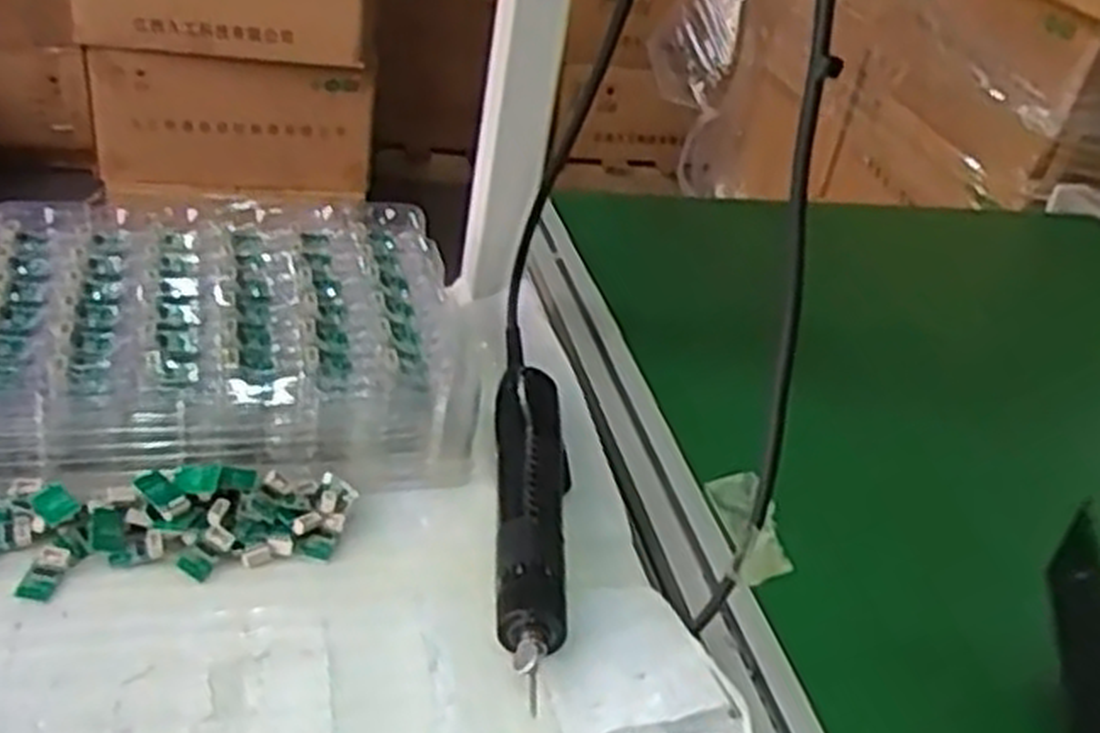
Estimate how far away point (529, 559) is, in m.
0.545
